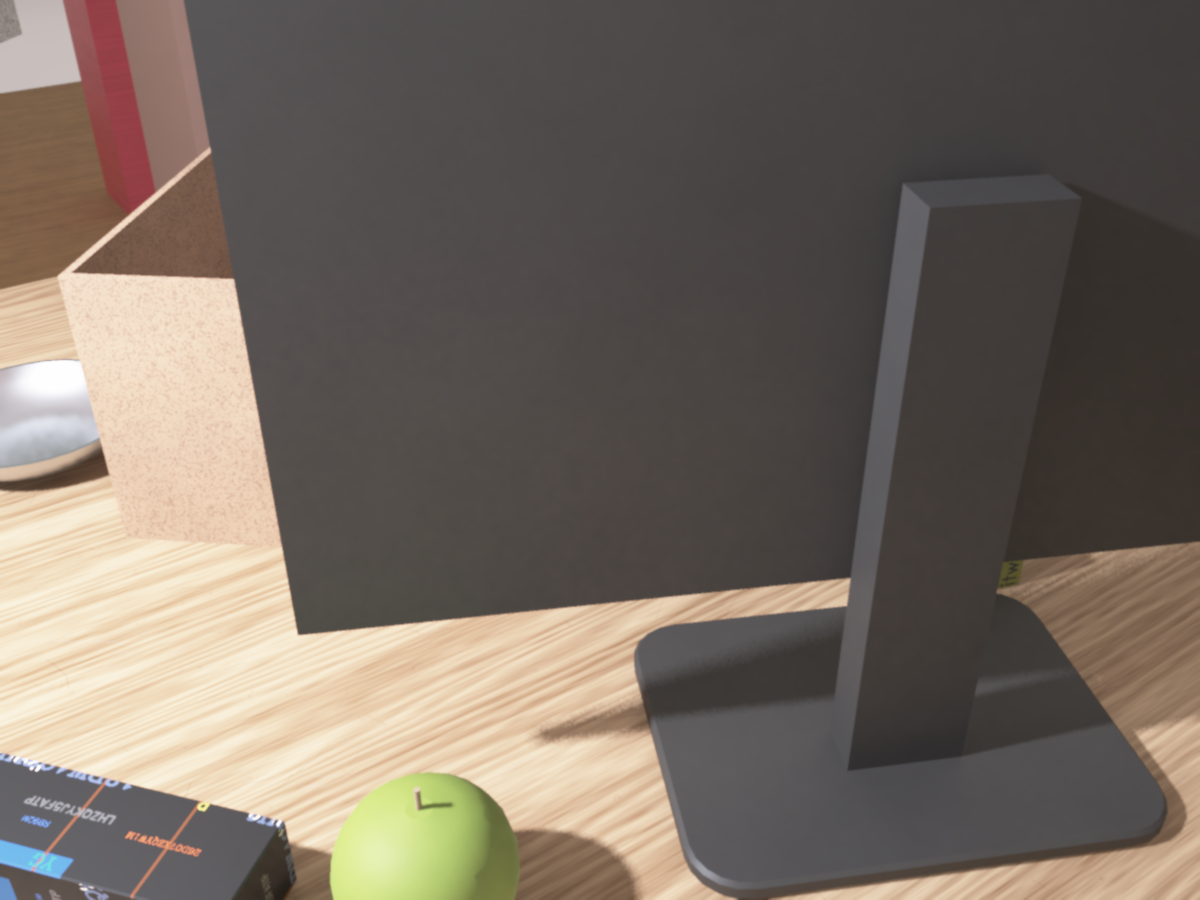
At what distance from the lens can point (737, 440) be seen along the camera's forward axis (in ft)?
1.571

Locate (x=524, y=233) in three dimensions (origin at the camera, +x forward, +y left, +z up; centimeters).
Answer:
(41.9, 2.6, 7.5)

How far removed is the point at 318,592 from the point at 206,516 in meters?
0.254

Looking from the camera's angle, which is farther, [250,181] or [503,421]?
[503,421]

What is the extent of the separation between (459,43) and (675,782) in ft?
1.095

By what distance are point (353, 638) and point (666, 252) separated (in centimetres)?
31.6

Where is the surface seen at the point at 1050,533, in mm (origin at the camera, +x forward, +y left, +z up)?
(531, -198, -37)

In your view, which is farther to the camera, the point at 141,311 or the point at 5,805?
the point at 141,311

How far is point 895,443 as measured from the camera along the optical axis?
459mm

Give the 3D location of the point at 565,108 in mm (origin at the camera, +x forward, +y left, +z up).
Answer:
(399, 11, 113)

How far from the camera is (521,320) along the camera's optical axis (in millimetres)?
437

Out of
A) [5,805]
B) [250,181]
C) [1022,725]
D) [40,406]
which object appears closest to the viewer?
[250,181]

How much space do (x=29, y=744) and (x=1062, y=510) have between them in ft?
1.619

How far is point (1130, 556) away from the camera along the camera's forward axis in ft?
2.312

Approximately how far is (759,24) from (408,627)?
1.259ft

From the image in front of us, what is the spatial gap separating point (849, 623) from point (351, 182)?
0.285 m

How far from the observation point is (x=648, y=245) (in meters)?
0.429

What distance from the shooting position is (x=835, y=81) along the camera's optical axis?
16.06 inches

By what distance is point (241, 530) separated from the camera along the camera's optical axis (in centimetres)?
71.3

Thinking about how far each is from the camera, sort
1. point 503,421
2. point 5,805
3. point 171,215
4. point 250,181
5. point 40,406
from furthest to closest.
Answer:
1. point 40,406
2. point 171,215
3. point 5,805
4. point 503,421
5. point 250,181

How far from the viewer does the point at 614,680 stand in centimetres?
61.8

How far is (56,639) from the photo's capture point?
2.123 feet
